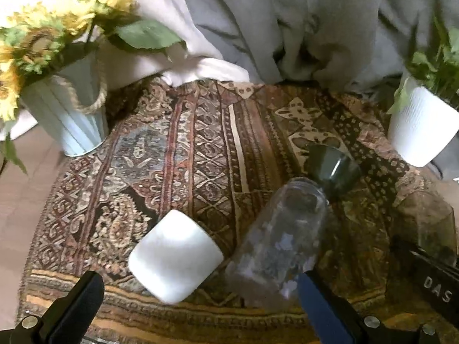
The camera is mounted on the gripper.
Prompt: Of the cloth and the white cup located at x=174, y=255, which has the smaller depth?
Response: The white cup

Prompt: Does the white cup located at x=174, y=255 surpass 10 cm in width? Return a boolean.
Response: False

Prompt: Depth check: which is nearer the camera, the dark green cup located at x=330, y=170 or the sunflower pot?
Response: The dark green cup

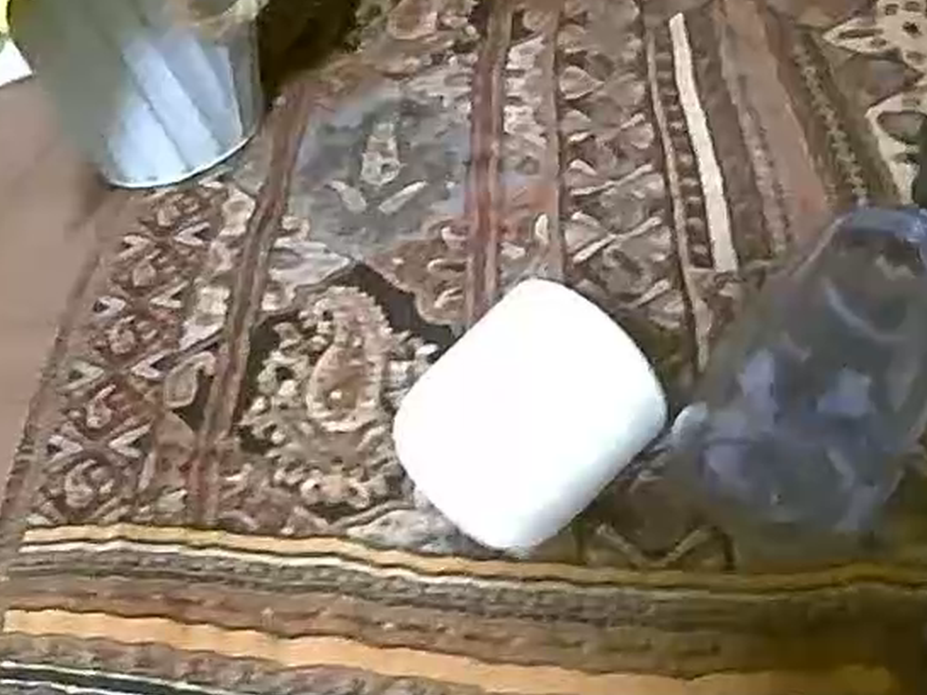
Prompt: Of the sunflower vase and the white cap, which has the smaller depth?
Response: The white cap

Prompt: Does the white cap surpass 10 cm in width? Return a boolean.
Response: False

